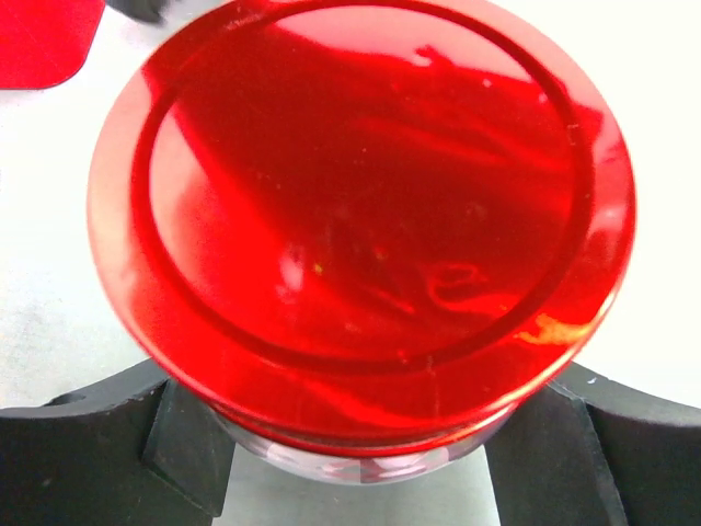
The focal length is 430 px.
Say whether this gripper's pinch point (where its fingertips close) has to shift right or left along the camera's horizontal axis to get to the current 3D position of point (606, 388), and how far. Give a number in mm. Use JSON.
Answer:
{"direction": "right", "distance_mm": 45}

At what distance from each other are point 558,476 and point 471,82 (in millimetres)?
71

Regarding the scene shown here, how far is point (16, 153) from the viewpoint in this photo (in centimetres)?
20.8

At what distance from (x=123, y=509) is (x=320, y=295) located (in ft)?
0.186

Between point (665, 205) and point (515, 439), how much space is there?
150 mm

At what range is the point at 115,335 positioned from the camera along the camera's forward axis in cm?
17.2

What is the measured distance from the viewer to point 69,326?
17.4 centimetres

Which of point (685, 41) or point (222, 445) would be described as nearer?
point (222, 445)

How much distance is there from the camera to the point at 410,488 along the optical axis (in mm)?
148

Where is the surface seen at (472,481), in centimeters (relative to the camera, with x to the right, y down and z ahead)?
(4.1, 7.6, 14.9)

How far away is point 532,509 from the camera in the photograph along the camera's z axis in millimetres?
90

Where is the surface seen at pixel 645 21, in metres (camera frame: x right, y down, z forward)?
(0.159, -0.133, 0.233)

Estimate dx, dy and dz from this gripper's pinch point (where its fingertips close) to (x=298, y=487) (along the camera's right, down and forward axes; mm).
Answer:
(-21, 59, 0)

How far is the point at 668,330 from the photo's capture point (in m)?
0.168

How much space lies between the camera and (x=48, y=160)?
206 mm

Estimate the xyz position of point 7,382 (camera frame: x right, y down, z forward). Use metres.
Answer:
(-0.137, 0.047, 0.166)

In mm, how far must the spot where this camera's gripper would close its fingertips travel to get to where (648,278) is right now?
124

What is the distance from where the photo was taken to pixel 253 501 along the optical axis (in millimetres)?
148

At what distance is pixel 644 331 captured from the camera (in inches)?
6.60

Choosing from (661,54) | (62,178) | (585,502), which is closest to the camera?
(585,502)

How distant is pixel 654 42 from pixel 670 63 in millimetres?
16

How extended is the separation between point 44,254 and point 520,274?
8.20 inches

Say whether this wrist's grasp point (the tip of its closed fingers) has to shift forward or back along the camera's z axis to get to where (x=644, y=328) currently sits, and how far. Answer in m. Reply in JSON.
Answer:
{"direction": "forward", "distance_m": 0.019}

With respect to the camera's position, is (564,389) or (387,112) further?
(564,389)

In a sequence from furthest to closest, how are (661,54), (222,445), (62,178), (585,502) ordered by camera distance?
1. (661,54)
2. (62,178)
3. (222,445)
4. (585,502)

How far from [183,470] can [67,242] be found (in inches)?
5.70

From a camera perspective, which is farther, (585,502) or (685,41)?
(685,41)
